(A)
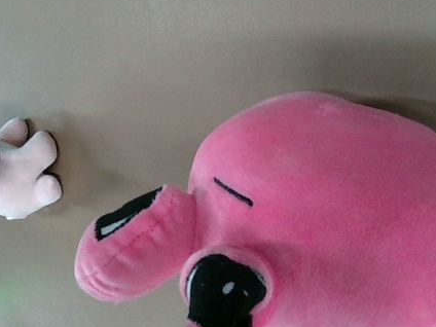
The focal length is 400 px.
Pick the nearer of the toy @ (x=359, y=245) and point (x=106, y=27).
toy @ (x=359, y=245)

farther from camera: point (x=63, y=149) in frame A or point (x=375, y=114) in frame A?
point (x=63, y=149) in frame A

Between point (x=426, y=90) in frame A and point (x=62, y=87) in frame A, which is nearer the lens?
point (x=426, y=90) in frame A

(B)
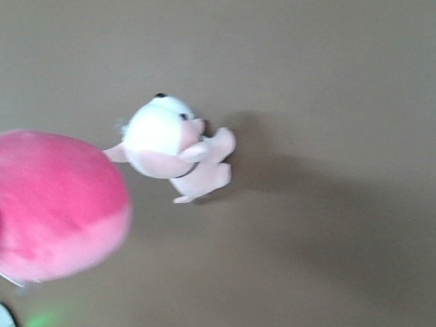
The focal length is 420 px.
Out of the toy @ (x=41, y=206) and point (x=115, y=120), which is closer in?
toy @ (x=41, y=206)

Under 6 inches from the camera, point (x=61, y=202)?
no

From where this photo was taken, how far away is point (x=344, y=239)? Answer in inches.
23.3

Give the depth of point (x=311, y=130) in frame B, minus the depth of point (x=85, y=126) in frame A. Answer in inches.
5.3

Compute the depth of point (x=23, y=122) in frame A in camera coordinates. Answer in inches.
20.9

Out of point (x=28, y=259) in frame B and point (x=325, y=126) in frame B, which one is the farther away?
point (x=325, y=126) in frame B

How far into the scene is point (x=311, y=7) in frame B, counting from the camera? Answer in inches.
23.4

